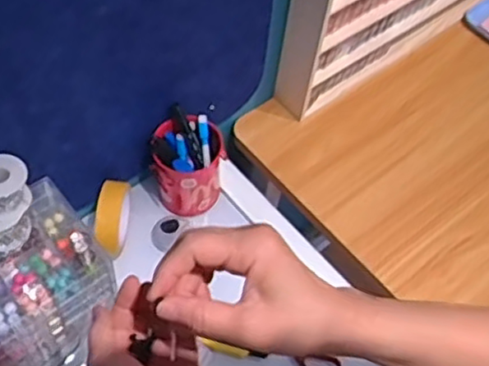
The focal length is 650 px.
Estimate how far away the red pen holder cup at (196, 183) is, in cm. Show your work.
Edges: (173, 120), (173, 214)
True span ≈ 12.9 cm
Span in the image = 214 − 120 = 94 px
Distance = focal length × true span / span in the image = 650 × 12.9 / 94 = 89.2 cm
